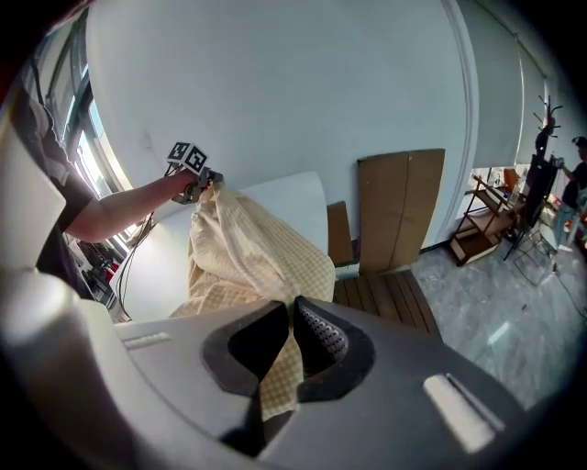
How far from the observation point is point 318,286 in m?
0.156

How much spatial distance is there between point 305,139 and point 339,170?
228mm

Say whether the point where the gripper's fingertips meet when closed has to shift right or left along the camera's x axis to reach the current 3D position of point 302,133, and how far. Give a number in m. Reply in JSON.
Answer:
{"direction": "right", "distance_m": 0.048}

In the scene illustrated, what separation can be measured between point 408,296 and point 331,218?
87.6cm

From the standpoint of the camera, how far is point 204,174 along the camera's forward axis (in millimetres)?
338

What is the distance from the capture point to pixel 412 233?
2.826ft

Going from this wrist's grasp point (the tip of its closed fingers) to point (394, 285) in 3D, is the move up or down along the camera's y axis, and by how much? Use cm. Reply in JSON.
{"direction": "down", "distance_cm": 38.0}

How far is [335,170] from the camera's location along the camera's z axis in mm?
653

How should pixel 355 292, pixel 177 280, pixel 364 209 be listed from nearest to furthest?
pixel 177 280, pixel 364 209, pixel 355 292

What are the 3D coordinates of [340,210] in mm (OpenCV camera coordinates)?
(269, -112, 757)

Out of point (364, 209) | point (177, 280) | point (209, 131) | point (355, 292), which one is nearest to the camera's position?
point (177, 280)

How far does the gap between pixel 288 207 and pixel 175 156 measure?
32.2cm

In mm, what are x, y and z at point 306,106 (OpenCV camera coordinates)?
(59, -532, 475)

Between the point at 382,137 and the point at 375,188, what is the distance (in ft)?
0.875

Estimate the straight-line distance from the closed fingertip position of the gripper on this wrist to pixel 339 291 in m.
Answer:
0.999

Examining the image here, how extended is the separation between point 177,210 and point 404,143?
1432 millimetres

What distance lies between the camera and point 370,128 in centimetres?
51.8

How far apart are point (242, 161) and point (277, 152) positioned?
0.178m

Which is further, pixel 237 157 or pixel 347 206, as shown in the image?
pixel 347 206

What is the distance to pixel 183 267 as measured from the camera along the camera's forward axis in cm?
27.1

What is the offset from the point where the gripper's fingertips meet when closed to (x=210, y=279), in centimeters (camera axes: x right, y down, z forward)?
(-13.0, 2.8, 9.7)

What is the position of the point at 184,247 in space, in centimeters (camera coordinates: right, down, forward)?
(-31.8, 5.0, 34.6)

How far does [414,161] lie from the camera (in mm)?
564

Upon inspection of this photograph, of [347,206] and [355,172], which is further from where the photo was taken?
[347,206]

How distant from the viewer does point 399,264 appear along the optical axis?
106.7 centimetres

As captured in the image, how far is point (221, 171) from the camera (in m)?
0.641

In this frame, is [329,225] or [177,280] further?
[329,225]
